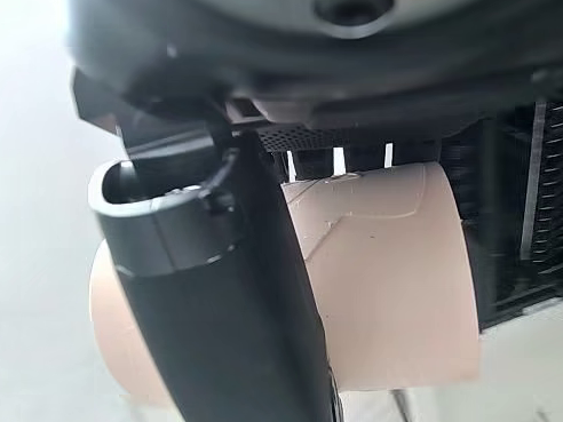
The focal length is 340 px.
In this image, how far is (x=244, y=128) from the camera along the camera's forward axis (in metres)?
0.07

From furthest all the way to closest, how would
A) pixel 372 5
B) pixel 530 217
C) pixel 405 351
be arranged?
pixel 530 217, pixel 405 351, pixel 372 5

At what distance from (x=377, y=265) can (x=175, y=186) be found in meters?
0.07

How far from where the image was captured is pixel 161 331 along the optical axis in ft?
0.21

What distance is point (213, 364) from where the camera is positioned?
6.7 centimetres

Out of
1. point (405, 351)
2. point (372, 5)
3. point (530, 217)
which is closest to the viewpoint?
point (372, 5)

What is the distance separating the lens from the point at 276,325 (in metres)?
0.07

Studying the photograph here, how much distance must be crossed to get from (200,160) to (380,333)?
2.89 inches

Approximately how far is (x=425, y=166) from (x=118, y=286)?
0.11 metres

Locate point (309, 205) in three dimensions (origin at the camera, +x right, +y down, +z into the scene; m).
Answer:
(0.009, -0.002, 0.113)

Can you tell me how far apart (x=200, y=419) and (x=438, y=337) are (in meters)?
0.07

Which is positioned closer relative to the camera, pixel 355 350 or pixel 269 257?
pixel 269 257

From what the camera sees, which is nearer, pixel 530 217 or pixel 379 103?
pixel 379 103

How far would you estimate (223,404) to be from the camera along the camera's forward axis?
2.73 inches

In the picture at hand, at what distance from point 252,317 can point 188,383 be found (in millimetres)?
19

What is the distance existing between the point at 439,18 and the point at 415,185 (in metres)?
0.07

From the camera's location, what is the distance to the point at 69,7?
50 millimetres

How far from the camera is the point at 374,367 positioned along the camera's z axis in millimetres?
101

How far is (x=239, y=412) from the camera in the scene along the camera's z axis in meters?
0.07

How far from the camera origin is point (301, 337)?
0.236 feet

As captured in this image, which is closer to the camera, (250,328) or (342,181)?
(250,328)

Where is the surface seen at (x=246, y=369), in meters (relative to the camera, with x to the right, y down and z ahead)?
(-0.007, 0.032, 0.068)

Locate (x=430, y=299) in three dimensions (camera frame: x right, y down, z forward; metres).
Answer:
(0.046, 0.027, 0.101)
